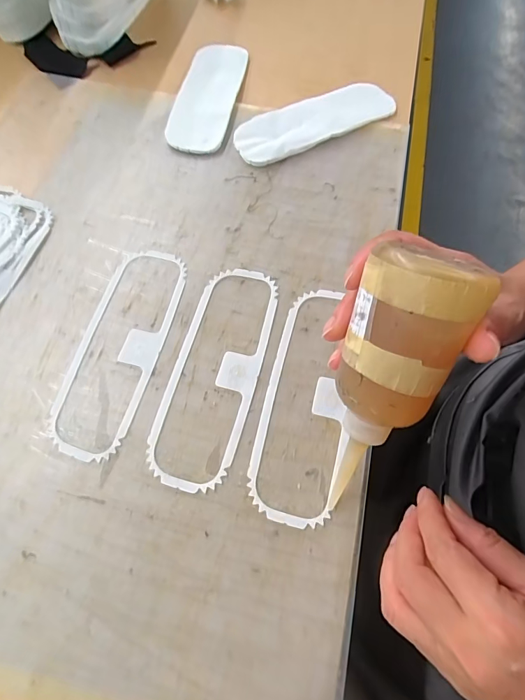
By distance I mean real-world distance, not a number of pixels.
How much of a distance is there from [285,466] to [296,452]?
13 millimetres

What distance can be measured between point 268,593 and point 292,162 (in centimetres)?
39.4

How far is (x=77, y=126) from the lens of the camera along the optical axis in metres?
0.46

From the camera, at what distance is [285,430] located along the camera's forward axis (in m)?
0.31

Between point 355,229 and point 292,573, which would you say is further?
point 355,229

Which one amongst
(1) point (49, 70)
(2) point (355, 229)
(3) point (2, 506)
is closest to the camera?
(3) point (2, 506)

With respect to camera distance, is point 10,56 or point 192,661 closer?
point 192,661

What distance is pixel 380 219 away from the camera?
388 millimetres

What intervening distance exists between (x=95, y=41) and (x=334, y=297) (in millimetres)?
447

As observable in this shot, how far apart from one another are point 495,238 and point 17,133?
4.617 ft

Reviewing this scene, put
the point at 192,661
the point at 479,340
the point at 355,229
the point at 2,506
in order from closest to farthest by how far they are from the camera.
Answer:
the point at 479,340 → the point at 192,661 → the point at 2,506 → the point at 355,229

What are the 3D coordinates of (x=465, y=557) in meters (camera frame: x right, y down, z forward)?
(0.110, 0.113, 0.217)

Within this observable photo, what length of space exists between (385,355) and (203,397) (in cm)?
16.1

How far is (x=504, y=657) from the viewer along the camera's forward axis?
18.8cm

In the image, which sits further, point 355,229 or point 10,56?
point 10,56

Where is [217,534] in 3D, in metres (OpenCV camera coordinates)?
(-0.031, 0.128, 0.278)

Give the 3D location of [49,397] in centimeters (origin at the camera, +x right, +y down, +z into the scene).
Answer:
(-17.1, 3.8, 32.0)

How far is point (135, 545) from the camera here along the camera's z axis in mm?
276

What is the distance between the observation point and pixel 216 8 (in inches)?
21.82

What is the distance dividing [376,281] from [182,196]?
279mm

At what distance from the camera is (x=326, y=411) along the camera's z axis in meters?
0.31

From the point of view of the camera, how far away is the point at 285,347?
0.34 m

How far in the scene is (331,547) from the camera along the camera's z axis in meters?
0.27
